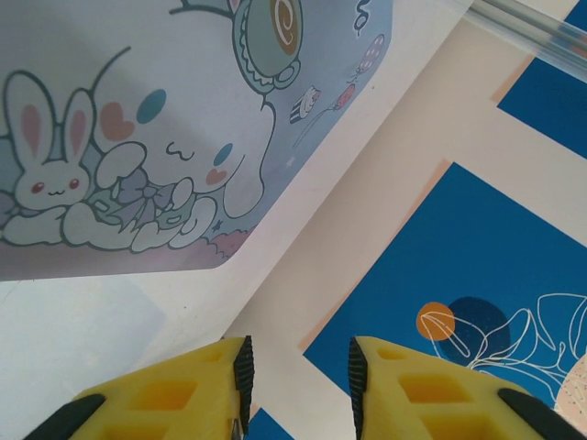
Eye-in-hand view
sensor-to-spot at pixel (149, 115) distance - 7.4 cm
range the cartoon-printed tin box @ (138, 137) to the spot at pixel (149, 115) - 0.5 cm
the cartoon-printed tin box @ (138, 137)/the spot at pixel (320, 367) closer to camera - The cartoon-printed tin box @ (138, 137)
